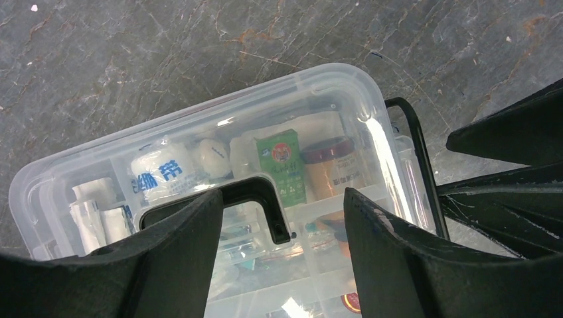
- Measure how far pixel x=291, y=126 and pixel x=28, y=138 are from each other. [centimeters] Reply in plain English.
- I get 32.0 cm.
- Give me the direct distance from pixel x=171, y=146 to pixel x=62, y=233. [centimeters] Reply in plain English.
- Around 8.6 cm.
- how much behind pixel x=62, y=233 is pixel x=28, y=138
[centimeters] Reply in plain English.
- Something like 13.8 cm.
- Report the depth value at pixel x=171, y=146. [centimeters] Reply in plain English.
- I'd say 15.9 cm.
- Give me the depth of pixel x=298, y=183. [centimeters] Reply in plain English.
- The depth is 15.6 cm.
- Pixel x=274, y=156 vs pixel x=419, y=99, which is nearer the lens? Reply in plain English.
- pixel x=274, y=156
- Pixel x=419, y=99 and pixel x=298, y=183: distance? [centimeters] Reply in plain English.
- The distance is about 17.7 cm.
